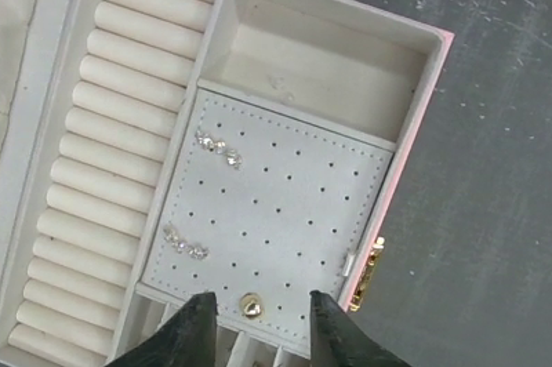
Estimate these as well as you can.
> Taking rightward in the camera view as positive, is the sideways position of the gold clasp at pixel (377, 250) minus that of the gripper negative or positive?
positive
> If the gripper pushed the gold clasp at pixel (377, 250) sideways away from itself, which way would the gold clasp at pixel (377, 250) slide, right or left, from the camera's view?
right
